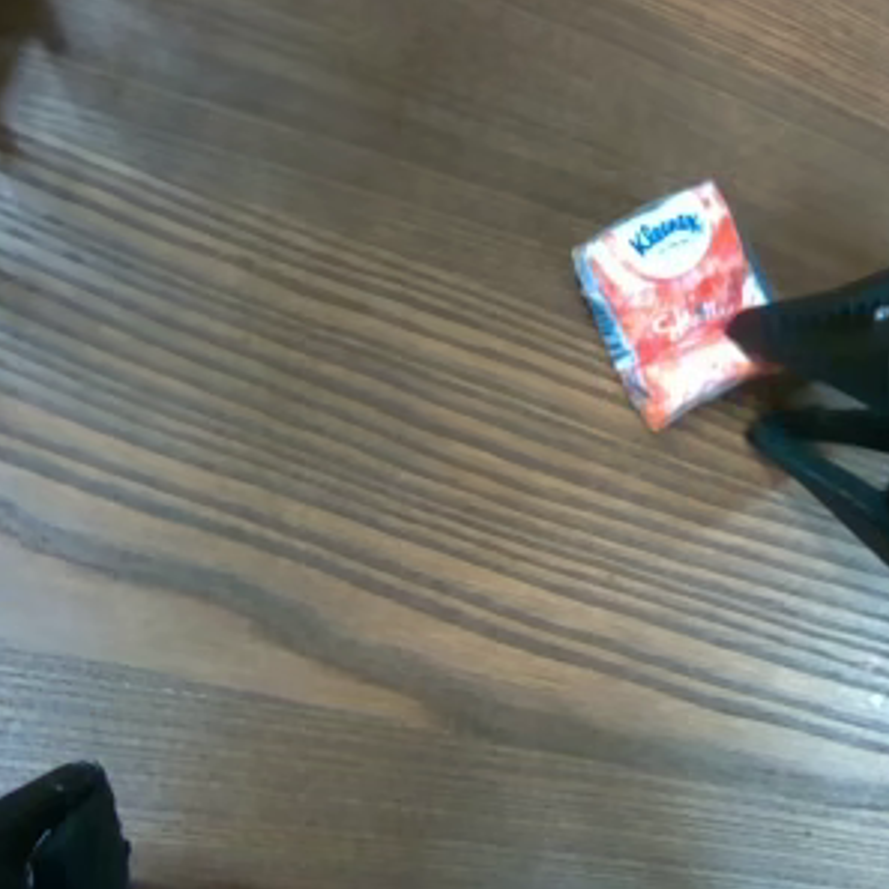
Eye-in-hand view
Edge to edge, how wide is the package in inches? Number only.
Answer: 2.3
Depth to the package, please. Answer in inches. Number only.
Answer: 12.9
